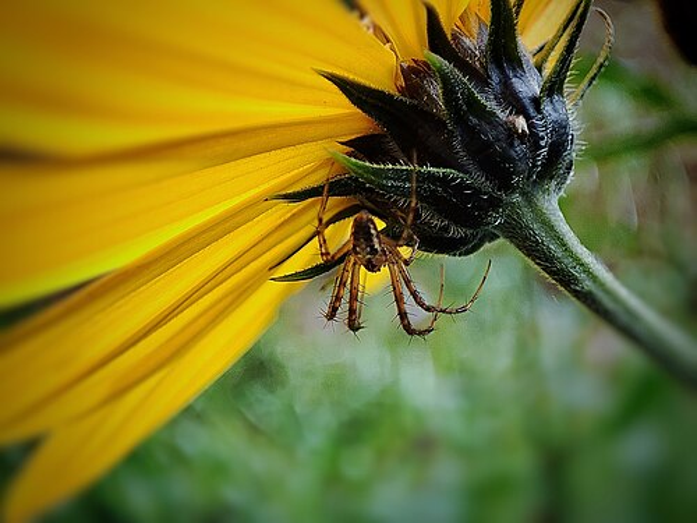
the spider at 375,260 camera depth (cm): 14.6
Euclidean the green sepal at 399,119–the spider at 375,260 (cm): 2.8
the point at 527,215 to the point at 50,176 straight line (cm): 4.6
distance camera to the green sepal at 399,119 (cm): 12.1
the point at 9,345 range from camera (cm): 11.1
